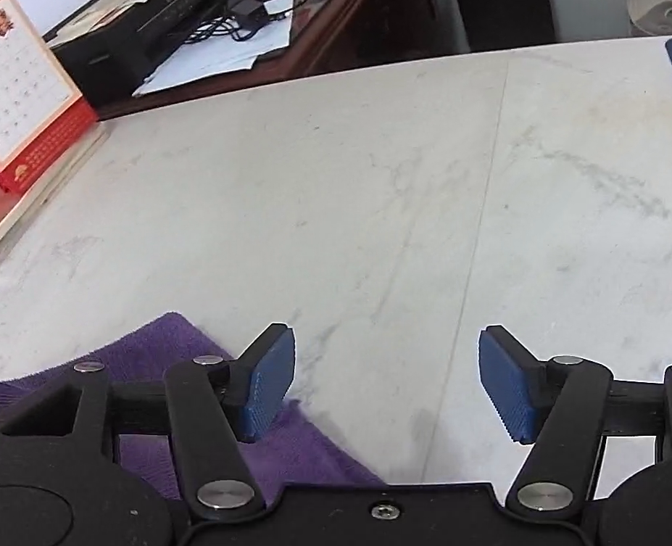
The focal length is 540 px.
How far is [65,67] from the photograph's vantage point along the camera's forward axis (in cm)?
86.3

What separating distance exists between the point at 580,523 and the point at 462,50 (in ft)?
6.71

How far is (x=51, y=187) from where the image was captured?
0.65 m

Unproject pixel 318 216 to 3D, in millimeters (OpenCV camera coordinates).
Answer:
(-13, -43, 413)

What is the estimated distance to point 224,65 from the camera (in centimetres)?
77.7

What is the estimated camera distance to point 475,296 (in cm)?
30.7

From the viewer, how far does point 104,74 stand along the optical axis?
2.807 feet

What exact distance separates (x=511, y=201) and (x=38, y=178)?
597 millimetres

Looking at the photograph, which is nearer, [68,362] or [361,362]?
[361,362]

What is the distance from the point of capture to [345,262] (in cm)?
36.7

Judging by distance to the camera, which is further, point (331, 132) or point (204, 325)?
point (331, 132)

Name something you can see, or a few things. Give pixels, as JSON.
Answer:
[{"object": "towel", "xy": [160, 357]}]

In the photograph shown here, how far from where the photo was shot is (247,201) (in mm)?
461

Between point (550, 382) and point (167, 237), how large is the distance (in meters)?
0.43

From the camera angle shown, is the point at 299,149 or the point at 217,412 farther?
the point at 299,149

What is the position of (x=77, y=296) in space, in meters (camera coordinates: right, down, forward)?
(-0.240, 0.027, 0.464)

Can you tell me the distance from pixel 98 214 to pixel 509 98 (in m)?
0.44

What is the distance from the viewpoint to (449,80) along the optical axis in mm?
481
